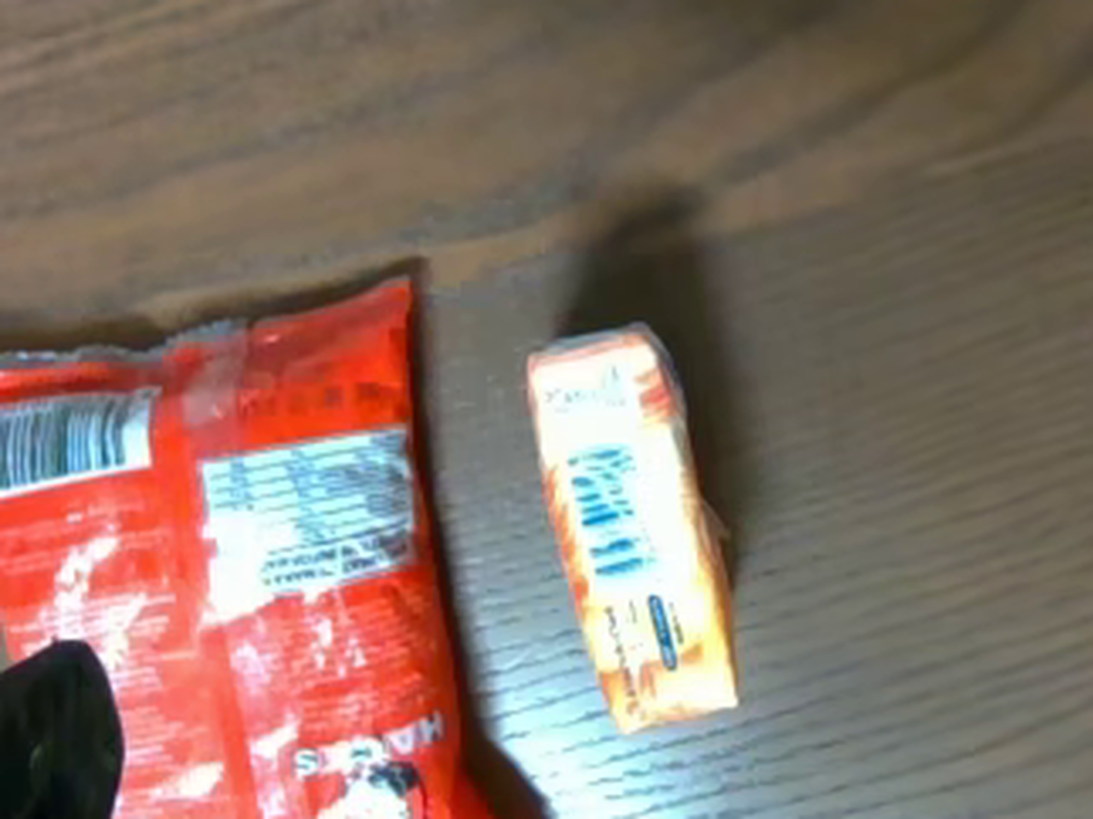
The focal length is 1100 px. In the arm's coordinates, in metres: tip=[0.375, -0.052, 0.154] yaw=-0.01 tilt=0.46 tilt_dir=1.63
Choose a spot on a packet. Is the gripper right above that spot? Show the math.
Packet: pixel (624, 502)
Going straight down, the gripper lands at: (663, 520)
Gap right in the picture ≈ -0.007 m
Gap up in the picture ≈ 0.003 m
Picture right, in the arm's axes = (cos(yaw), sin(yaw)) = (cos(-0.01), sin(-0.01)) = (1.000, -0.010)
Picture up, in the arm's axes = (-sin(yaw), cos(yaw)) = (0.010, 1.000)
Move = gap right * picture right + gap up * picture up = -0.007 * (1.000, -0.010) + 0.003 * (0.010, 1.000) = (-0.007, 0.003) m
New position = tip + move = (0.375, -0.052) + (-0.007, 0.003) = (0.368, -0.049) m
Distance to move = sqrt((-0.007)^2 + 0.003^2) = 0.008 m
Lined up (within 0.02 m)? 0.008 < 0.02, so yes
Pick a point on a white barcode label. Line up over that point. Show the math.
White barcode label: pixel (52, 441)
Going straight down, the gripper lands at: (663, 520)
Gap right in the picture ≈ -0.132 m
Gap up in the picture ≈ 0.012 m
Picture right, in the arm's axes = (cos(yaw), sin(yaw)) = (cos(-0.01), sin(-0.01)) = (1.000, -0.010)
Picture up, in the arm's axes = (-sin(yaw), cos(yaw)) = (0.010, 1.000)
Move = gap right * picture right + gap up * picture up = -0.132 * (1.000, -0.010) + 0.012 * (0.010, 1.000) = (-0.132, 0.013) m
New position = tip + move = (0.375, -0.052) + (-0.132, 0.013) = (0.243, -0.039) m
Distance to move = sqrt((-0.132)^2 + 0.013^2) = 0.133 m
Lined up already (within 0.02 m)? 0.133 >= 0.02, so no
